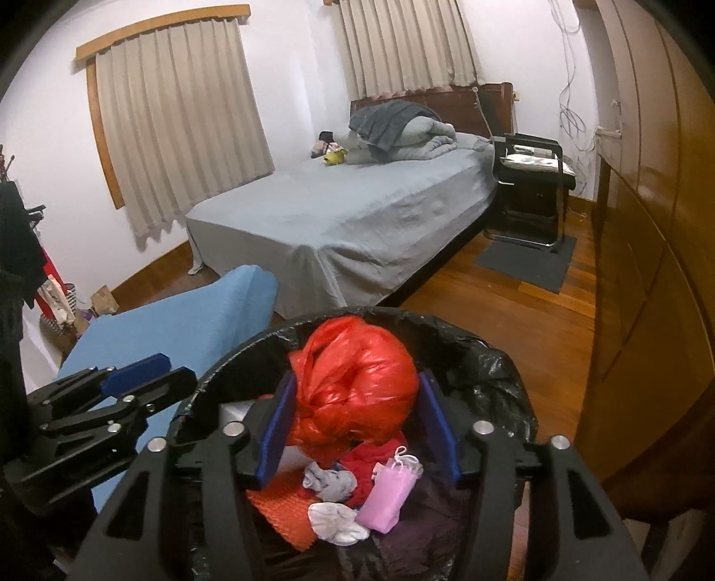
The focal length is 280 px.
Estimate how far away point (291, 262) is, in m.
0.831
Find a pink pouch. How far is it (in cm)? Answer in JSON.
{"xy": [396, 481], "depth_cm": 25.4}
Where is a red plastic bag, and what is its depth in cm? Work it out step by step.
Position in the image: (356, 374)
Opposite edges: (297, 389), (417, 390)
Size in the image = sqrt((417 - 297)**2 + (390 - 389)**2) = 120 px
True size ~ 4.9 cm
Depth = focal length * true size / size in the image = 280 * 4.9 / 120 = 11.4 cm
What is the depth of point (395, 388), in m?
0.104
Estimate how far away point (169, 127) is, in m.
1.606
